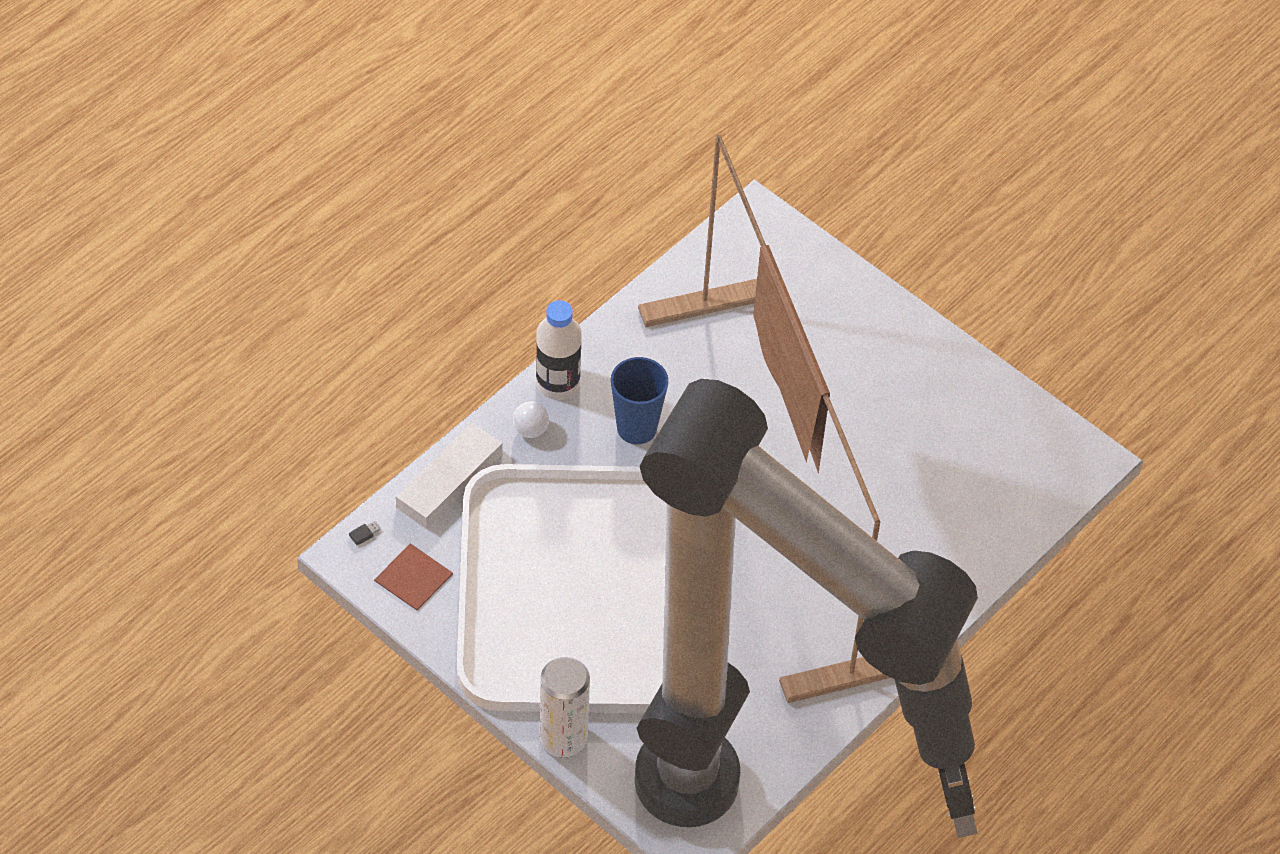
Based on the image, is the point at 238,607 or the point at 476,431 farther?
the point at 238,607

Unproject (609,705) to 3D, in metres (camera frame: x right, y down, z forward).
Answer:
(-0.034, 0.308, 3.429)

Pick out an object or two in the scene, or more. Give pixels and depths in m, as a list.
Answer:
- plug (364, 532): 3.560 m
- can (564, 706): 3.312 m

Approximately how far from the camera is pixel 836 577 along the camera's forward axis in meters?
2.91

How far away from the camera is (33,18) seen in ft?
16.22

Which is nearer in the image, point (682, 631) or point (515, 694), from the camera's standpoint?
point (682, 631)

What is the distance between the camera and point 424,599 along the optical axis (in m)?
3.52

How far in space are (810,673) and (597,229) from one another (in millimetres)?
1416

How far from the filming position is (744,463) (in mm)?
2862

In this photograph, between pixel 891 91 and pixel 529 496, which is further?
pixel 891 91

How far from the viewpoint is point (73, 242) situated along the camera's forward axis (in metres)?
4.68

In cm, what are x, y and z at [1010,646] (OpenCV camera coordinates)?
(51.7, 30.6, 432.7)

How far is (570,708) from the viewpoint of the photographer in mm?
3317

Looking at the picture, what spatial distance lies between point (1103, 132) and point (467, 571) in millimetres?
1748

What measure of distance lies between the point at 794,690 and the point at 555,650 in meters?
0.27

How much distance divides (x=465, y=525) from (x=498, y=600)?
10.0cm

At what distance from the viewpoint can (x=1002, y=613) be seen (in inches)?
171.59

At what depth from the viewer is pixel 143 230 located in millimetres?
4703
